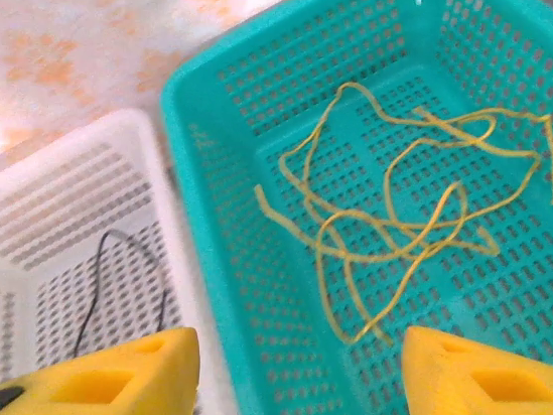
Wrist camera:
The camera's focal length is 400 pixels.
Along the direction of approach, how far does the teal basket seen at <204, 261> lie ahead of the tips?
12.9 centimetres
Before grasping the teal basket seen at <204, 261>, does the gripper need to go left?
yep
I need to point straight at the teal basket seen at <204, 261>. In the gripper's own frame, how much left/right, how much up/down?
5.8 centimetres left; 6.7 centimetres down
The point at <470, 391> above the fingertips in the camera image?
nope
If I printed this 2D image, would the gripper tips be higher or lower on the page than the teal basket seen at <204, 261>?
lower
